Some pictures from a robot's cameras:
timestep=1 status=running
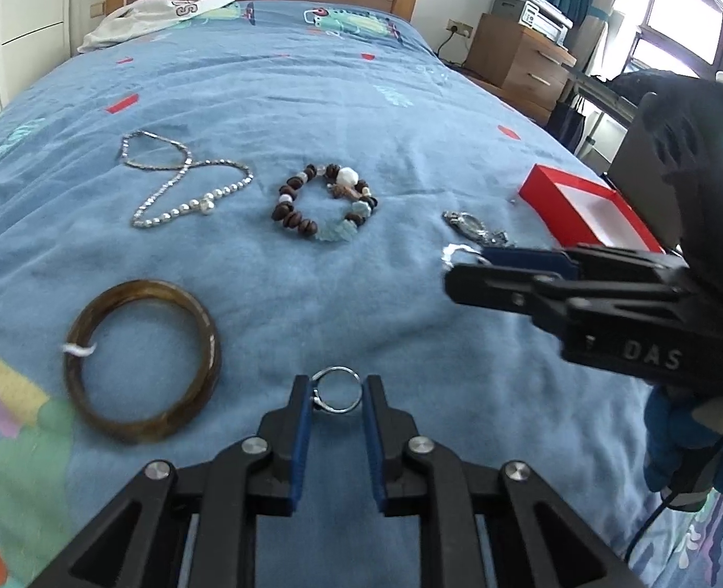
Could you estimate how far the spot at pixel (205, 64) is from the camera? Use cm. Somewhere near 35.3 centimeters.
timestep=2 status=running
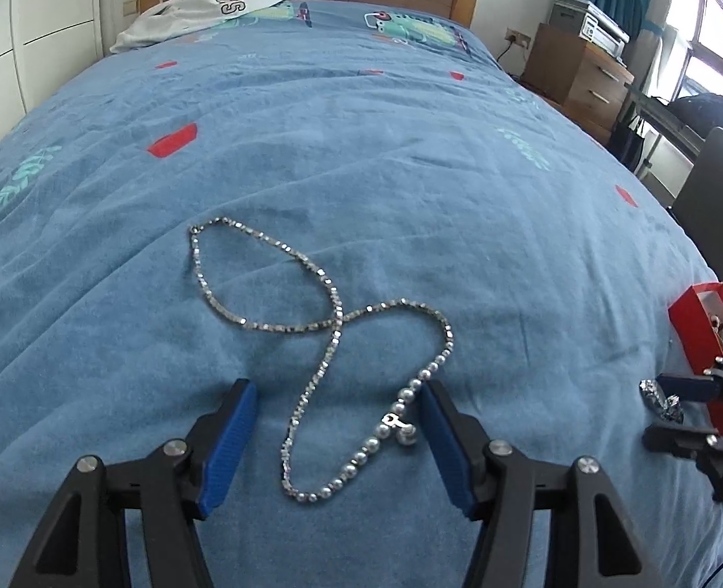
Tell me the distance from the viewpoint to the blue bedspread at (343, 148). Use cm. 20.2 centimeters or so.
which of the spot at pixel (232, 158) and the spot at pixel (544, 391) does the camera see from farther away That would be the spot at pixel (232, 158).
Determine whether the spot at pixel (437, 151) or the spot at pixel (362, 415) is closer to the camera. The spot at pixel (362, 415).
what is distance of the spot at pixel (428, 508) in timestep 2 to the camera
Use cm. Approximately 8.8 centimeters.
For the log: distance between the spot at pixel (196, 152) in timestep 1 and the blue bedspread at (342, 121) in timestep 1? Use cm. My estimate is 14.1 centimeters.
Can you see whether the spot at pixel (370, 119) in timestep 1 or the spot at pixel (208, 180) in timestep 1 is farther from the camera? The spot at pixel (370, 119) in timestep 1 lies farther out.
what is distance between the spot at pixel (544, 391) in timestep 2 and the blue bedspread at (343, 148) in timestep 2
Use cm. I'd say 18.7 centimeters.
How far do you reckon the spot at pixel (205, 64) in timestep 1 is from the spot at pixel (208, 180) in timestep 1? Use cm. Just about 35.5 centimeters.
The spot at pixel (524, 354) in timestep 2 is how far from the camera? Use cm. Maybe 12.9 centimeters.
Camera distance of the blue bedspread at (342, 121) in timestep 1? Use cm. Maybe 27.2 centimeters.
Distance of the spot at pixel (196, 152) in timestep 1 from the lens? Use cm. Looks like 19.8 centimeters.
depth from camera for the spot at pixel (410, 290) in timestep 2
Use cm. 13.9 centimeters or so.
